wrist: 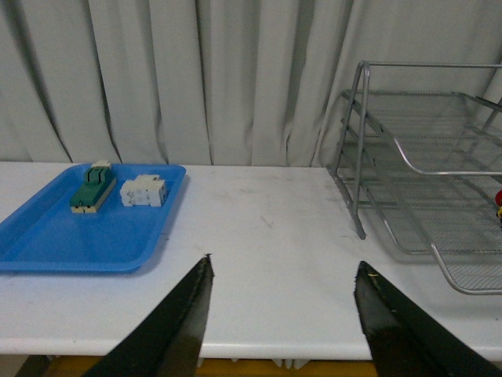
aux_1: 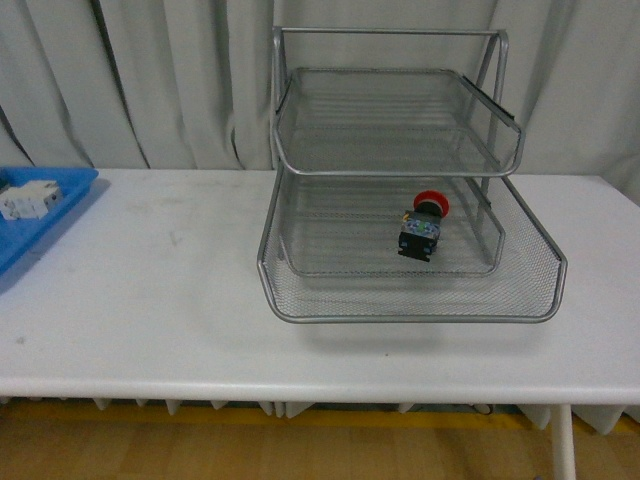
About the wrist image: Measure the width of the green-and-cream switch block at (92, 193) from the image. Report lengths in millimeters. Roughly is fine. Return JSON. {"value_mm": 56}
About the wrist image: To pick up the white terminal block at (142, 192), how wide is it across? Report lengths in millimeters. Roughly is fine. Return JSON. {"value_mm": 85}
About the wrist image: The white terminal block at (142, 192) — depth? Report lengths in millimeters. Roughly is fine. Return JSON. {"value_mm": 586}
